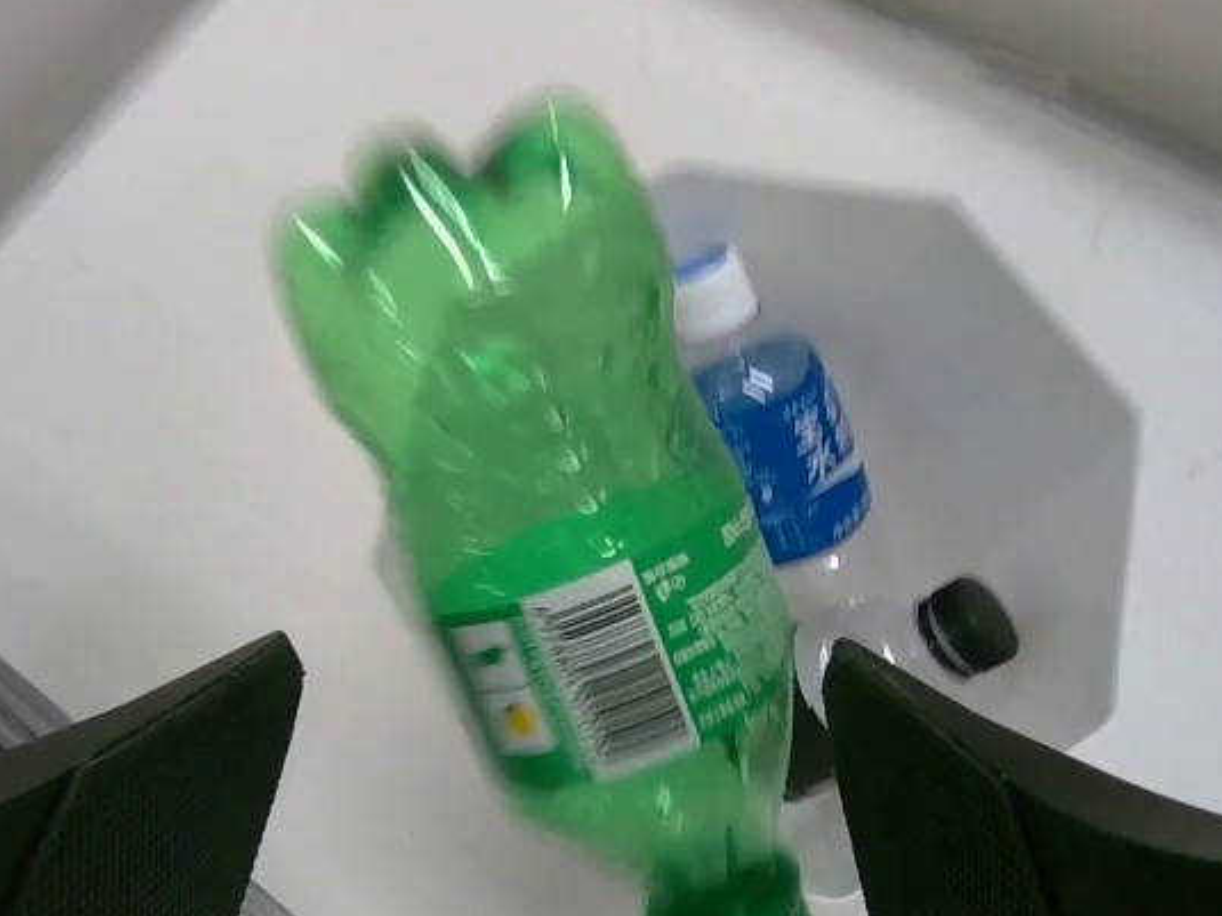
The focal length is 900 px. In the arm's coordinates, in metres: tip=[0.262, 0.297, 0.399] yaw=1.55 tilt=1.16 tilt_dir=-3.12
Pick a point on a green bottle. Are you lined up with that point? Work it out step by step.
Green bottle: pixel (551, 563)
Where the gripper would land if it went straight down: (660, 758)
Error right in the image ≈ -0.004 m
Error up in the image ≈ 0.020 m
Image right, in the arm's axes = (cos(yaw), sin(yaw)) = (cos(1.55), sin(1.55)) = (0.021, 1.000)
Image up, in the arm's axes = (-sin(yaw), cos(yaw)) = (-1.000, 0.021)
Move = error right * image right + error up * image up = -0.004 * (0.021, 1.000) + 0.020 * (-1.000, 0.021) = (-0.020, -0.004) m
Target = tip + move = (0.262, 0.297) + (-0.020, -0.004) = (0.242, 0.293) m
Distance to move = sqrt((-0.020)^2 + (-0.004)^2) = 0.02040 m
Lined up (within 0.02 m)? 0.02040 >= 0.02, so no
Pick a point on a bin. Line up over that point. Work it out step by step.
Bin: pixel (1031, 426)
Where the gripper would land if it went straight down: (660, 758)
Error right in the image ≈ 0.127 m
Error up in the image ≈ 0.088 m
Image right, in the arm's axes = (cos(yaw), sin(yaw)) = (cos(1.55), sin(1.55)) = (0.021, 1.000)
Image up, in the arm's axes = (-sin(yaw), cos(yaw)) = (-1.000, 0.021)
Move = error right * image right + error up * image up = 0.127 * (0.021, 1.000) + 0.088 * (-1.000, 0.021) = (-0.085, 0.129) m
Target = tip + move = (0.262, 0.297) + (-0.085, 0.129) = (0.177, 0.426) m
Distance to move = sqrt((-0.085)^2 + 0.129^2) = 0.154 m
Lined up already (within 0.02 m)? 0.154 >= 0.02, so no
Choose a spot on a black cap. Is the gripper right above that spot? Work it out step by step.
Black cap: pixel (965, 627)
Where the gripper would land if it went straight down: (660, 758)
Error right in the image ≈ 0.114 m
Error up in the image ≈ 0.033 m
Image right, in the arm's axes = (cos(yaw), sin(yaw)) = (cos(1.55), sin(1.55)) = (0.021, 1.000)
Image up, in the arm's axes = (-sin(yaw), cos(yaw)) = (-1.000, 0.021)
Move = error right * image right + error up * image up = 0.114 * (0.021, 1.000) + 0.033 * (-1.000, 0.021) = (-0.031, 0.115) m
Target = tip + move = (0.262, 0.297) + (-0.031, 0.115) = (0.231, 0.412) m
Distance to move = sqrt((-0.031)^2 + 0.115^2) = 0.119 m
Lined up (within 0.02 m)? 0.119 >= 0.02, so no
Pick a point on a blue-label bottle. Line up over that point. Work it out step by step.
Blue-label bottle: pixel (780, 437)
Where the gripper would land if it went straight down: (660, 758)
Error right in the image ≈ 0.054 m
Error up in the image ≈ 0.101 m
Image right, in the arm's axes = (cos(yaw), sin(yaw)) = (cos(1.55), sin(1.55)) = (0.021, 1.000)
Image up, in the arm's axes = (-sin(yaw), cos(yaw)) = (-1.000, 0.021)
Move = error right * image right + error up * image up = 0.054 * (0.021, 1.000) + 0.101 * (-1.000, 0.021) = (-0.100, 0.056) m
Target = tip + move = (0.262, 0.297) + (-0.100, 0.056) = (0.162, 0.353) m
Distance to move = sqrt((-0.100)^2 + 0.056^2) = 0.115 m
Lined up already (within 0.02 m)? 0.115 >= 0.02, so no
